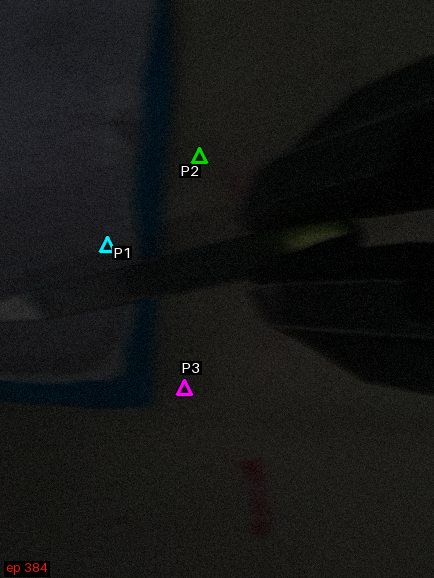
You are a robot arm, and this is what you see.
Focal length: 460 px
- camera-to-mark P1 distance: 14 cm
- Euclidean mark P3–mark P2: 7 cm
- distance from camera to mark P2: 14 cm
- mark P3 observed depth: 13 cm
